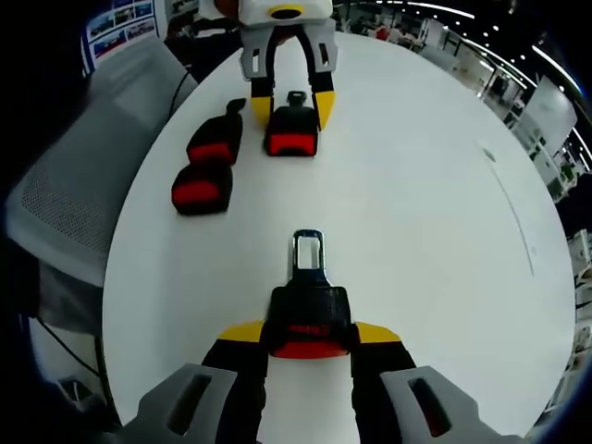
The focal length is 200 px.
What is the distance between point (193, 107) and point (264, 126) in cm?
18.6

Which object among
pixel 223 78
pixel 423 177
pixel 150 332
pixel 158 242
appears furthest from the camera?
pixel 223 78

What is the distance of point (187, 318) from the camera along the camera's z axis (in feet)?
0.41

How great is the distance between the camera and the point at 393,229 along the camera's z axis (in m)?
0.17

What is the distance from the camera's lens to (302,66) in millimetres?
350

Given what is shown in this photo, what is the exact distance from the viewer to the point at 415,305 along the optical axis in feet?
0.44

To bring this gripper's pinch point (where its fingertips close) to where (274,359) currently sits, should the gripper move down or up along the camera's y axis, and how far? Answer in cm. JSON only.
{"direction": "down", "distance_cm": 3.2}

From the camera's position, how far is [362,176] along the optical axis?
19.0 centimetres

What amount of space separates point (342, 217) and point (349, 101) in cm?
22.6

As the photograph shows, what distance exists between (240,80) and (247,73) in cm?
22.8

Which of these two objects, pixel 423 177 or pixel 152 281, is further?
pixel 423 177

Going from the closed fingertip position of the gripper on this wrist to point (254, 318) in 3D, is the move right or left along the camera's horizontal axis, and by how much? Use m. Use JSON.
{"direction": "left", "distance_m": 0.038}

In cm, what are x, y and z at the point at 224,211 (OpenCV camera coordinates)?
(-7.0, -1.6, 16.7)

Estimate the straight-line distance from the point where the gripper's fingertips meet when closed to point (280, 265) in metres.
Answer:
0.04

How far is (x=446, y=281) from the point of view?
14.3 cm

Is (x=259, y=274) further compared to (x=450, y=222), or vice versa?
(x=450, y=222)

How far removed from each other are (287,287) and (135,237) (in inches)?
6.77

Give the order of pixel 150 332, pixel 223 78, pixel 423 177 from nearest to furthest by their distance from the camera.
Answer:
pixel 150 332 → pixel 423 177 → pixel 223 78

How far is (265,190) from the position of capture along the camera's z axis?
179 mm

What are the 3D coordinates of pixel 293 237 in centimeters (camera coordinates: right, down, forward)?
(-0.6, 0.7, 15.5)

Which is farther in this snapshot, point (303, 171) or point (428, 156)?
point (428, 156)

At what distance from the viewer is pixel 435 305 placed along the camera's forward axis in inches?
5.28

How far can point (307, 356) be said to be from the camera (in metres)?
0.10

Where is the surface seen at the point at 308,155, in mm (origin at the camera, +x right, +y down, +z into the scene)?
(7, -76, 196)

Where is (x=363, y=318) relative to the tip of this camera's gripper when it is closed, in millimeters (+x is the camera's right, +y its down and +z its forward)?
(43, 6, 6)

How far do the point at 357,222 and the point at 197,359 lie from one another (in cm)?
17.7

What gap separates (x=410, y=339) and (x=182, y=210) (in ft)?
0.73
